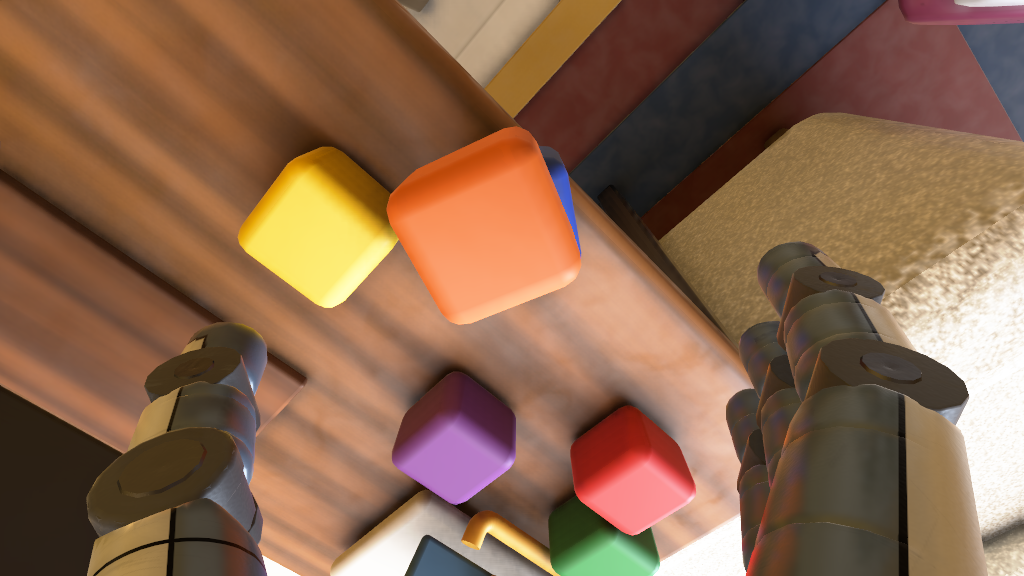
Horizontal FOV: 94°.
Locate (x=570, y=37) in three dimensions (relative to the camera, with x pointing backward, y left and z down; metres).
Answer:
(-0.889, -0.110, -0.469)

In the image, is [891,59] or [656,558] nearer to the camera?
[656,558]

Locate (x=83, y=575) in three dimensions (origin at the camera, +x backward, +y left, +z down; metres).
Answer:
(-0.164, 0.148, 0.100)

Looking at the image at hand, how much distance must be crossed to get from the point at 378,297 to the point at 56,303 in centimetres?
19.1

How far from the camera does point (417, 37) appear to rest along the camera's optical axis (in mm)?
233

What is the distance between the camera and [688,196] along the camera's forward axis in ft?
3.306

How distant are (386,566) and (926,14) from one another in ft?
2.370

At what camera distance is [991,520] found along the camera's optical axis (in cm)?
79.0

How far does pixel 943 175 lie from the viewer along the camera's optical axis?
0.483m

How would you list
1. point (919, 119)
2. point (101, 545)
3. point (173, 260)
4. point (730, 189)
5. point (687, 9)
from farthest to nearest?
1. point (919, 119)
2. point (687, 9)
3. point (730, 189)
4. point (173, 260)
5. point (101, 545)

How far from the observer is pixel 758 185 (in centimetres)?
72.8

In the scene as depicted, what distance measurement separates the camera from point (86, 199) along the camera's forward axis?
0.875 feet

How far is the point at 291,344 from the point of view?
0.306 m

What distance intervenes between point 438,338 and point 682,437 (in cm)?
18.5

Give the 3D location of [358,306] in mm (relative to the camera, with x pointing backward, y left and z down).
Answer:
(-293, 95, 11)

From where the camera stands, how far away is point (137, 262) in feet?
0.923

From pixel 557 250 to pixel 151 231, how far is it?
24.8 centimetres

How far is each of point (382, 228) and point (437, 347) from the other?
0.347ft

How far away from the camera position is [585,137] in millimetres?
976

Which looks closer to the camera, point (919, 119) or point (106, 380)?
point (106, 380)

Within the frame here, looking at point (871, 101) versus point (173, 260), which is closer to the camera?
point (173, 260)

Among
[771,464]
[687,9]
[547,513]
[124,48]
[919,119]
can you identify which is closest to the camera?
[771,464]

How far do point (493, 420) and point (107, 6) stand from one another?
11.38 inches
